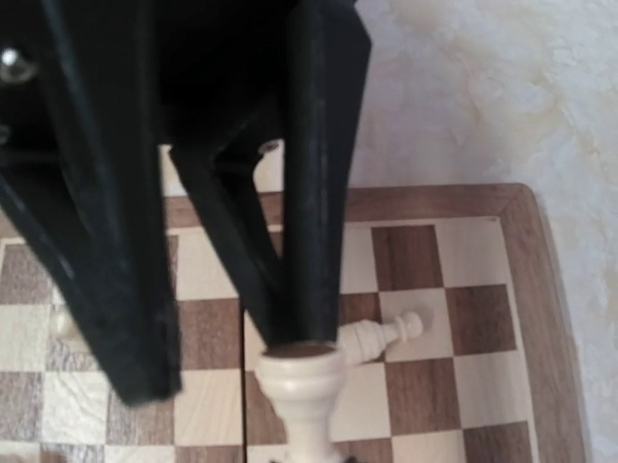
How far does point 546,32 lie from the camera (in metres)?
0.31

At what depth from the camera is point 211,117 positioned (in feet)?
0.43

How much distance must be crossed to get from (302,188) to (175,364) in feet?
0.15

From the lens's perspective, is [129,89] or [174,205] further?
[174,205]

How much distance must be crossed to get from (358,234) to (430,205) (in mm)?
38

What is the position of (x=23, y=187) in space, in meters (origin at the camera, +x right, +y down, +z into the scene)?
(-0.058, -0.009, 0.093)

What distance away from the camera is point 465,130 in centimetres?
27.5

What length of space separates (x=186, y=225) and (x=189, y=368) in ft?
0.21

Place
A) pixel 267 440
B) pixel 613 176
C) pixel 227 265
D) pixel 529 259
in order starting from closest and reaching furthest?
pixel 227 265
pixel 267 440
pixel 529 259
pixel 613 176

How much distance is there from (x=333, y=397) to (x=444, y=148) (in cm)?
21.2

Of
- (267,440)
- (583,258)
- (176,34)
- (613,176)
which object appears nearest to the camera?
(176,34)

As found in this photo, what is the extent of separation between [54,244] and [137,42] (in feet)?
0.14

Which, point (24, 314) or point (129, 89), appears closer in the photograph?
point (129, 89)

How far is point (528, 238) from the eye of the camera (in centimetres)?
22.3

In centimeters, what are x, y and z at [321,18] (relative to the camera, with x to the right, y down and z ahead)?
(0.4, -4.7, 10.3)

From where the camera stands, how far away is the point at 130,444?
186 millimetres

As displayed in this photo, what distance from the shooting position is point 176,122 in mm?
135

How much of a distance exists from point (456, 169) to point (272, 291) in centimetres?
18.3

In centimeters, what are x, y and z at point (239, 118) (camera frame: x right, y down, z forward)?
(-1.6, -2.9, 12.3)

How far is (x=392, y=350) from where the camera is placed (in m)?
0.20

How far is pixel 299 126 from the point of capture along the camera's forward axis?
10.3 cm

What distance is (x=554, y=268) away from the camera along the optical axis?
0.24 metres
